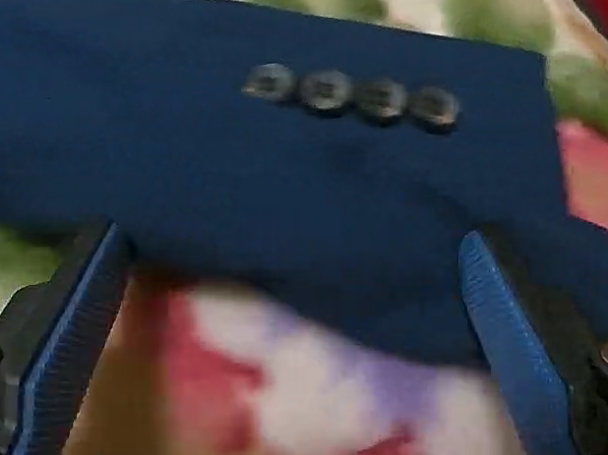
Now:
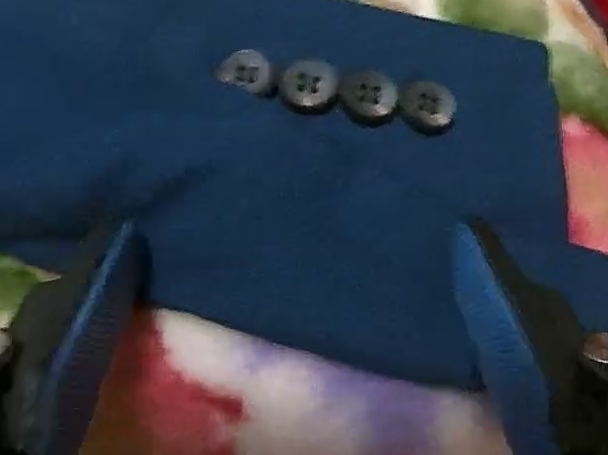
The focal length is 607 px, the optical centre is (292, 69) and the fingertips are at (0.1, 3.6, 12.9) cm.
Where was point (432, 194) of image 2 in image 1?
[438, 186]
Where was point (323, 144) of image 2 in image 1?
[338, 143]
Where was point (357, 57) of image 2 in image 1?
[369, 68]
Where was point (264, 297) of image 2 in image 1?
[284, 277]
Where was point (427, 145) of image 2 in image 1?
[433, 142]
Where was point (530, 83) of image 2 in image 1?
[529, 89]
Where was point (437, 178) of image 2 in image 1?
[442, 171]
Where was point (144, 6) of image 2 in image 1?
[173, 30]
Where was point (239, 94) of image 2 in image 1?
[261, 102]
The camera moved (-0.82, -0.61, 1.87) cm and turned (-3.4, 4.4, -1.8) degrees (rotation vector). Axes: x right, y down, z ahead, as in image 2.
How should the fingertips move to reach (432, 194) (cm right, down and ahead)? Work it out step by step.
Match in image 1: (438, 186)
Lens distortion: small
Without the rotation = (438, 186) rotated by (3.4, -4.4, 1.8) degrees = (385, 151)
Disparity in x = 385 - 432 = -47 px
Pixels from centre = 385 - 292 = 93 px
Depth = (focal length * move right - pixels from centre * move ahead) / disparity = (607 * (-0.82) - 93 * 1.87) / (-47) = (-497.74 - 173.91) / (-47) = -671.65 / (-47) = 14.3 cm
Right of the camera = (x - centre x) * depth / focal length = (432 - 292) * 14.3 / 607 = 3.3 cm
Down from the camera = (y - centre y) * depth / focal length = (194 - 69) * 14.3 / 607 = 2.9 cm
From the fingertips = (right, down, depth) - fingertips = (3.3, 2.9, 14.3) - (0.1, 3.6, 12.9) = (3.2, -0.7, 1.4) cm
Between the fingers? maybe
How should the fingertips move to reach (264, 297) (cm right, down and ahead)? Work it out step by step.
Match in image 1: (284, 277)
Lens distortion: small
Without the rotation = (284, 277) rotated by (3.4, -4.4, 1.8) degrees = (232, 237)
Disparity in y = 237 - 297 = -60 px
Pixels from centre = 237 - 69 = 168 px
Depth = (focal length * move down - pixels from centre * move ahead) / disparity = (607 * (-0.61) - 168 * 1.87) / (-60) = (-370.27 - 314.16) / (-60) = -684.43 / (-60) = 11.4 cm
Right of the camera ≈ -0.6 cm
Down from the camera ≈ 4.5 cm
From the fingertips = (right, down, depth) - fingertips = (-0.6, 4.5, 11.4) - (0.1, 3.6, 12.9) = (-0.7, 0.9, -1.5) cm
Between the fingers? yes
